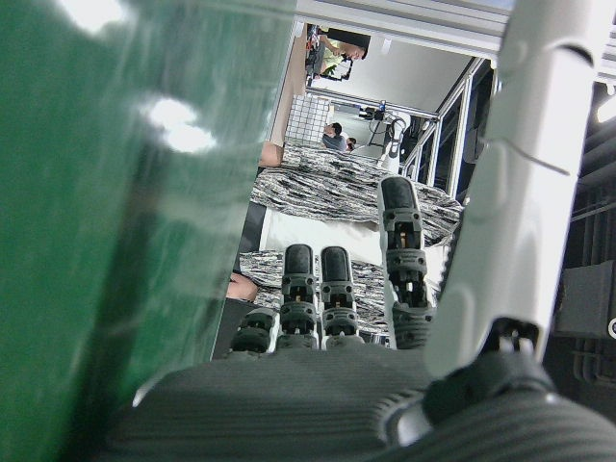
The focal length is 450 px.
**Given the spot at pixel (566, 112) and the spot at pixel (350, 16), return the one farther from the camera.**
The spot at pixel (350, 16).

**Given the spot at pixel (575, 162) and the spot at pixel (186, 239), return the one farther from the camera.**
The spot at pixel (186, 239).

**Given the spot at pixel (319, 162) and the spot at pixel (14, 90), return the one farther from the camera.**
The spot at pixel (319, 162).

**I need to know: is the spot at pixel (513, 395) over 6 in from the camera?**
No.

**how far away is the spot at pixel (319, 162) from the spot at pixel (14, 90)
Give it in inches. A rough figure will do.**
51 in.

